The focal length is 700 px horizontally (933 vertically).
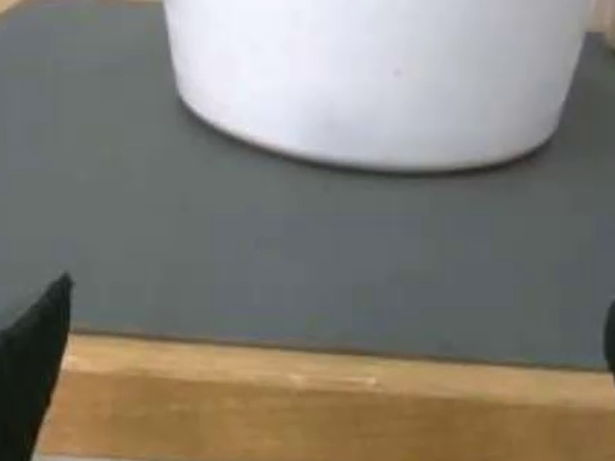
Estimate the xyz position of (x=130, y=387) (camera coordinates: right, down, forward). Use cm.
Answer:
(-4.6, 3.0, 17.7)

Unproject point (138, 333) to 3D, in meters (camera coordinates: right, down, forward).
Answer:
(-0.045, 0.021, 0.184)

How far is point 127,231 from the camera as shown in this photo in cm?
22.7

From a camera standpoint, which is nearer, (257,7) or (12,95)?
(257,7)

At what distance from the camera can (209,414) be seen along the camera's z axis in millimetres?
179

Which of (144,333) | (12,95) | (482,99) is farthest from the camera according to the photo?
(12,95)

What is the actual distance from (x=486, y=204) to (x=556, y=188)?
0.123 ft

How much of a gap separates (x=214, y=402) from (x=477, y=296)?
0.08 metres

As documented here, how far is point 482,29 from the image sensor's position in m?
0.26

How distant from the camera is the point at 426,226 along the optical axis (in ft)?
0.81

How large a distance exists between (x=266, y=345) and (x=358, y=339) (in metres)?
0.03

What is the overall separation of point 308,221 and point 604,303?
9.6 centimetres

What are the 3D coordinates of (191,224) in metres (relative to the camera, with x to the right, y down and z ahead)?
(-0.039, -0.001, 0.237)

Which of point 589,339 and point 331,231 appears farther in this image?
point 331,231

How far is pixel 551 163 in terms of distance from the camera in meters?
0.30

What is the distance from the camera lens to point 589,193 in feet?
0.93

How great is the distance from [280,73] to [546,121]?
0.12 metres

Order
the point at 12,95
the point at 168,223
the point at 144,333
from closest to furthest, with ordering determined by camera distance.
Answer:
1. the point at 144,333
2. the point at 168,223
3. the point at 12,95

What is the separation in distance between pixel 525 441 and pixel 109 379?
0.355 ft

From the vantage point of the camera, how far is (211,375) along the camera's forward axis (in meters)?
0.18

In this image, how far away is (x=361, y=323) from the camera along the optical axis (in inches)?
7.71

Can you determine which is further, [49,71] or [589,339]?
[49,71]

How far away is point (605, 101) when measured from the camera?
389mm
